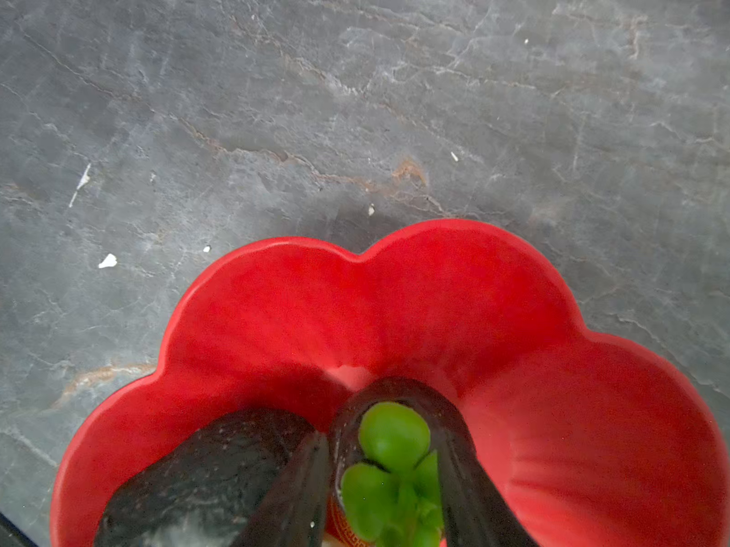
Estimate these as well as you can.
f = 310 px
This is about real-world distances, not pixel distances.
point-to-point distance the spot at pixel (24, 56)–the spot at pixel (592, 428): 352 mm
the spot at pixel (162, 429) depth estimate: 132 mm
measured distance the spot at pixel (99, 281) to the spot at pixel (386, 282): 165 mm
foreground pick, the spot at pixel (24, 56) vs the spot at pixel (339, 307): the spot at pixel (339, 307)
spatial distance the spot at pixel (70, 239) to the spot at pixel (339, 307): 164 mm
